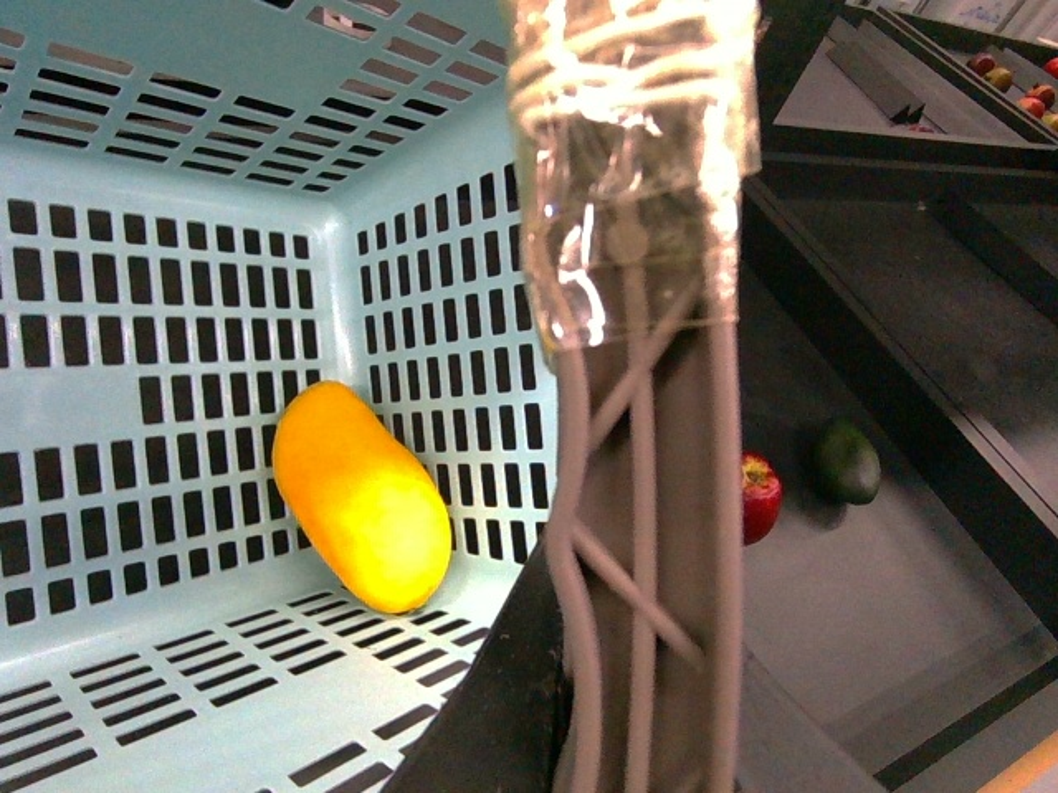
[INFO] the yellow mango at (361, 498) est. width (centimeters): 6
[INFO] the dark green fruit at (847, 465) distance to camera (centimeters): 68
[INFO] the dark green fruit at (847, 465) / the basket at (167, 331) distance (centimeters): 64
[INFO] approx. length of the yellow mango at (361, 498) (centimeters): 11
